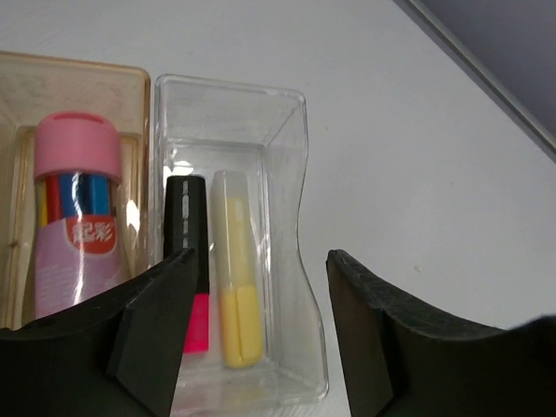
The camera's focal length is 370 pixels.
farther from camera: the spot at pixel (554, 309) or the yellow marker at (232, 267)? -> spot at pixel (554, 309)
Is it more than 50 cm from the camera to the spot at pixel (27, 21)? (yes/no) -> No.
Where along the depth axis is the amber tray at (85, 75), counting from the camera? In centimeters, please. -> 17.3
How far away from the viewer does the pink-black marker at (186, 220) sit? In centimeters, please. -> 21.3
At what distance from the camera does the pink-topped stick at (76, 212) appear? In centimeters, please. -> 17.0
